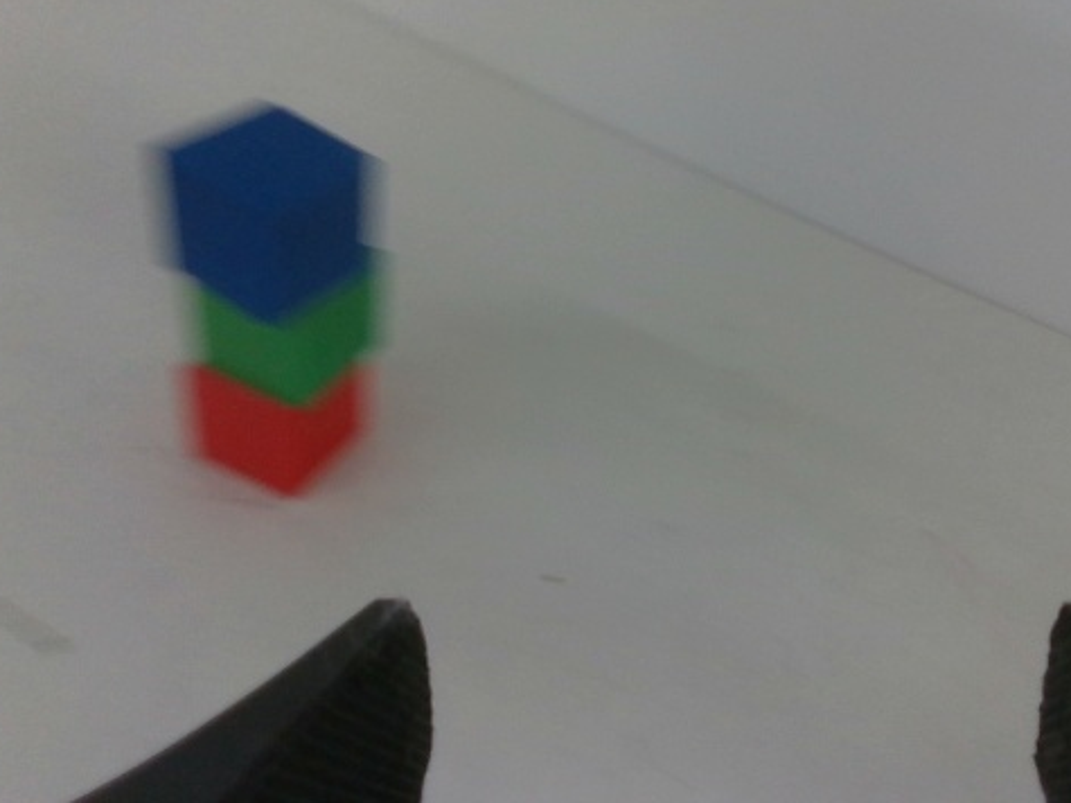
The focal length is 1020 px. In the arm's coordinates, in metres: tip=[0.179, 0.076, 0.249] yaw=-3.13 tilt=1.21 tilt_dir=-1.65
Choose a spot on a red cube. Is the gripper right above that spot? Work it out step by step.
Red cube: at (278, 422)
Going straight down, the gripper lands: below the picture
Error right in the picture ≈ -0.127 m
Error up in the picture ≈ 0.230 m
Picture right, in the arm's axes = (cos(yaw), sin(yaw)) = (cos(-3.13), sin(-3.13)) = (-1.000, -0.012)
Picture up, in the arm's axes = (-sin(yaw), cos(yaw)) = (0.012, -1.000)
Move = error right × picture right + error up × picture up = -0.127 × (-1.000, -0.012) + 0.230 × (0.012, -1.000) = (0.130, -0.228) m
New position = tip + move = (0.179, 0.076) + (0.130, -0.228) = (0.309, -0.152) m
Length of the move = √(0.130² + (-0.228)²) = 0.262 m
Lined up (within 0.02 m)? 0.262 ≥ 0.02, so no
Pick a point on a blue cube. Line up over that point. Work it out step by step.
Blue cube: at (269, 199)
Going straight down, the gripper lands: below the picture
Error right in the picture ≈ -0.127 m
Error up in the picture ≈ 0.232 m
Picture right, in the arm's axes = (cos(yaw), sin(yaw)) = (cos(-3.13), sin(-3.13)) = (-1.000, -0.012)
Picture up, in the arm's axes = (-sin(yaw), cos(yaw)) = (0.012, -1.000)
Move = error right × picture right + error up × picture up = -0.127 × (-1.000, -0.012) + 0.232 × (0.012, -1.000) = (0.130, -0.230) m
New position = tip + move = (0.179, 0.076) + (0.130, -0.230) = (0.309, -0.154) m
Length of the move = √(0.130² + (-0.230)²) = 0.264 m
Lined up before moving (within 0.02 m)? 0.264 ≥ 0.02, so no
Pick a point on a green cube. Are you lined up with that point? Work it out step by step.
Green cube: at (289, 339)
Going straight down, the gripper lands: below the picture
Error right in the picture ≈ -0.121 m
Error up in the picture ≈ 0.230 m
Picture right, in the arm's axes = (cos(yaw), sin(yaw)) = (cos(-3.13), sin(-3.13)) = (-1.000, -0.012)
Picture up, in the arm's axes = (-sin(yaw), cos(yaw)) = (0.012, -1.000)
Move = error right × picture right + error up × picture up = -0.121 × (-1.000, -0.012) + 0.230 × (0.012, -1.000) = (0.124, -0.229) m
New position = tip + move = (0.179, 0.076) + (0.124, -0.229) = (0.303, -0.153) m
Length of the move = √(0.124² + (-0.229)²) = 0.260 m
Lined up (within 0.02 m)? 0.260 ≥ 0.02, so no
